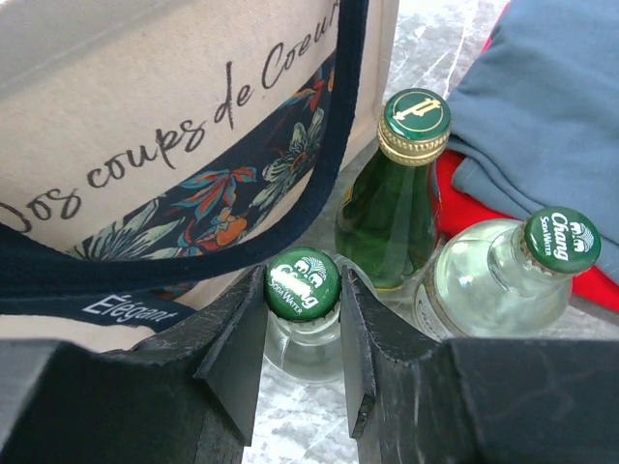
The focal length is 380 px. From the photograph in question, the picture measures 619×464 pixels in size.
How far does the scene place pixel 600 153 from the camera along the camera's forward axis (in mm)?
287

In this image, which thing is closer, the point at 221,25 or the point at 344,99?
the point at 221,25

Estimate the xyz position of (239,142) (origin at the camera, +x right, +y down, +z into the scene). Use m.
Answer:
(-0.038, -0.043, 0.185)

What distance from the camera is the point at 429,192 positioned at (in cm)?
18.5

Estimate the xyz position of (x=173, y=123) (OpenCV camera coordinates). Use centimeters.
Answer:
(-5.6, -4.1, 14.7)

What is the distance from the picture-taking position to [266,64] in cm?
15.5

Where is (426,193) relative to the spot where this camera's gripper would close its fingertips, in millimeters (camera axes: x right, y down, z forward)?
(58, -36, 34)

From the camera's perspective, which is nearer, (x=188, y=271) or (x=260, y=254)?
(x=188, y=271)

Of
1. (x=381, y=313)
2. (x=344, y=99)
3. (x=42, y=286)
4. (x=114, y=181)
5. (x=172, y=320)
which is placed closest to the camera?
(x=381, y=313)

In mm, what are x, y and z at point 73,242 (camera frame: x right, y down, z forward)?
(-106, 5, 164)

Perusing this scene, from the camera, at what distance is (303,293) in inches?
4.98

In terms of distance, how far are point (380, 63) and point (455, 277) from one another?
0.186 meters

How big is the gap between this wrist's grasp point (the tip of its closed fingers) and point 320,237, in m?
0.175

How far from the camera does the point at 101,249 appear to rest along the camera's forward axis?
17.9cm

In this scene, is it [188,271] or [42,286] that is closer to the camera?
[42,286]

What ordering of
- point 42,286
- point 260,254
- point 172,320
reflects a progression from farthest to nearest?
point 172,320 → point 260,254 → point 42,286

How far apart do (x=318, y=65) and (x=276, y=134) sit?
4.2cm

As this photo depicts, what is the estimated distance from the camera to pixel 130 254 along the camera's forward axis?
19.7 centimetres

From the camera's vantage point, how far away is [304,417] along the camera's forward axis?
0.276m

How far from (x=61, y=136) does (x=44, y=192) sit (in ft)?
0.093

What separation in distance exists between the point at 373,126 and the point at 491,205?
0.438 feet

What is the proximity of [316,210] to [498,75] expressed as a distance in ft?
0.737

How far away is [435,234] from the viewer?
223 mm

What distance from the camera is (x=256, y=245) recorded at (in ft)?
0.648

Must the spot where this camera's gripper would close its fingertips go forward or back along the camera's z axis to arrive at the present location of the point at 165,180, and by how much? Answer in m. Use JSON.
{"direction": "forward", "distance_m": 0.021}

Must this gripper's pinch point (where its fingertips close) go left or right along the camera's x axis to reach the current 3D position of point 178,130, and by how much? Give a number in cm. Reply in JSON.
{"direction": "left", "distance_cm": 5.0}

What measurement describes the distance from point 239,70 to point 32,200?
0.291 ft
